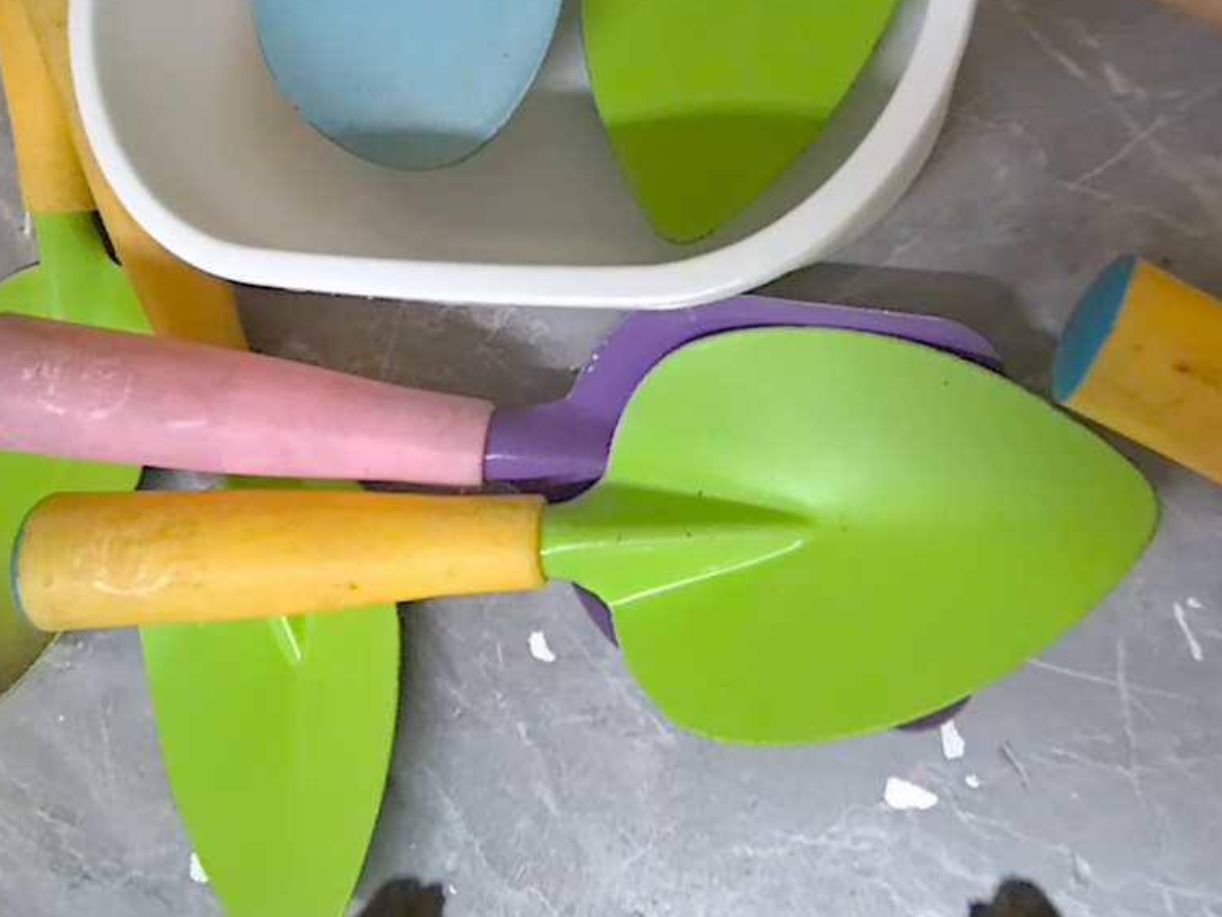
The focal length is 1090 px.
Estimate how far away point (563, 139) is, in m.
0.240
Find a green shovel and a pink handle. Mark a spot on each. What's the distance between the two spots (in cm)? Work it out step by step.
Green shovel: at (854, 524), depth ≈ 20.7 cm
Pink handle: at (57, 388), depth ≈ 21.0 cm
Gap in the image plane ≈ 15.5 cm
Depth gap = 21.0 - 20.7 = 0.3 cm
Distance = √(gap in the image plane² + depth gap²) = √(15.5² + 0.3²) = 15.5 cm
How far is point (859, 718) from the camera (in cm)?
19.5
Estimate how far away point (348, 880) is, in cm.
22.5
